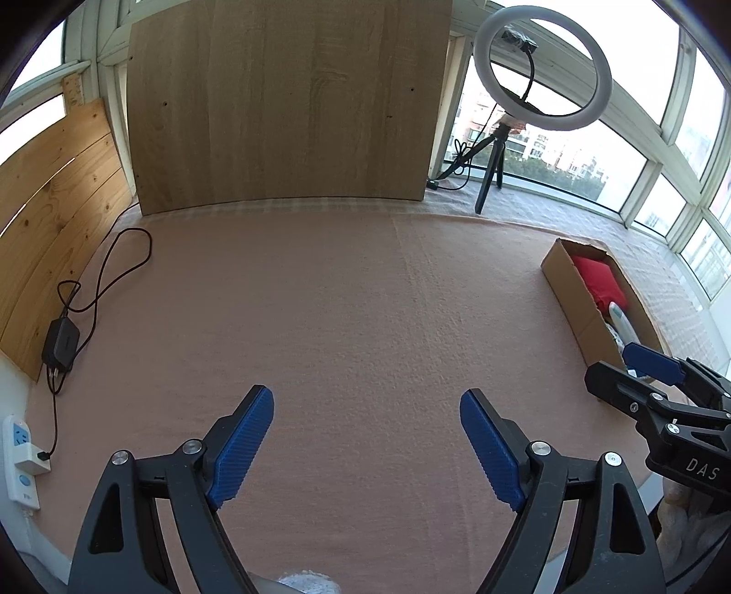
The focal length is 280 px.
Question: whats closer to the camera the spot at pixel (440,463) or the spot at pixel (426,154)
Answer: spot at pixel (440,463)

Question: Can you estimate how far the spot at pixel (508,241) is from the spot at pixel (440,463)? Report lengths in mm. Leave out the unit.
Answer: 387

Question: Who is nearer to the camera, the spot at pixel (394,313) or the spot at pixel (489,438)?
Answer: spot at pixel (489,438)

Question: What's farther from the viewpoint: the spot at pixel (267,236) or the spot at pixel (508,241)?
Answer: spot at pixel (508,241)

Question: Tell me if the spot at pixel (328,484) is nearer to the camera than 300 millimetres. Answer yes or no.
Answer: Yes.

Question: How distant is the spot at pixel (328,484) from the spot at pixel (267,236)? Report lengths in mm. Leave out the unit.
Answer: 322

